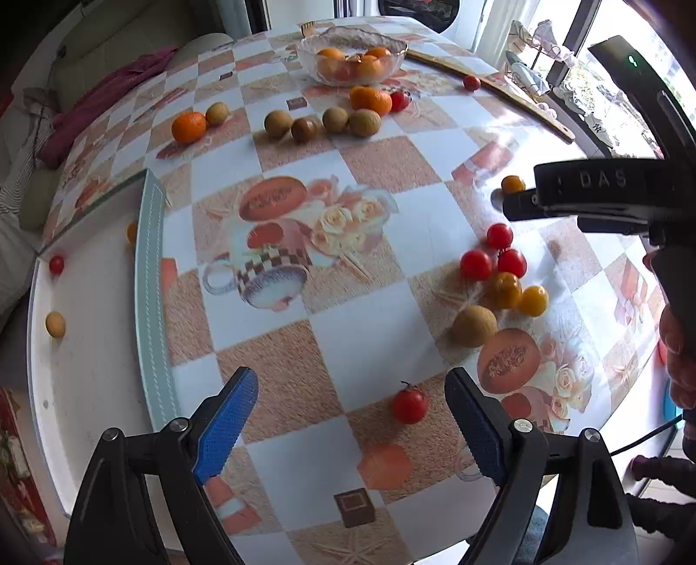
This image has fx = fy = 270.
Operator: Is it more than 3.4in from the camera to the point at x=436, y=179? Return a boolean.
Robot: true
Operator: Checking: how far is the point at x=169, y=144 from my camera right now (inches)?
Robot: 8.4in
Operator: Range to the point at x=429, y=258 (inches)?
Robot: 6.7in
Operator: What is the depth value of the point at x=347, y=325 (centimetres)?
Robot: 15.8cm
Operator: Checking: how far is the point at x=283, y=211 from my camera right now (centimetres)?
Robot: 18.2cm
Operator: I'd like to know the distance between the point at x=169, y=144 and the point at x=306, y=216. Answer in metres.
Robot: 0.209m
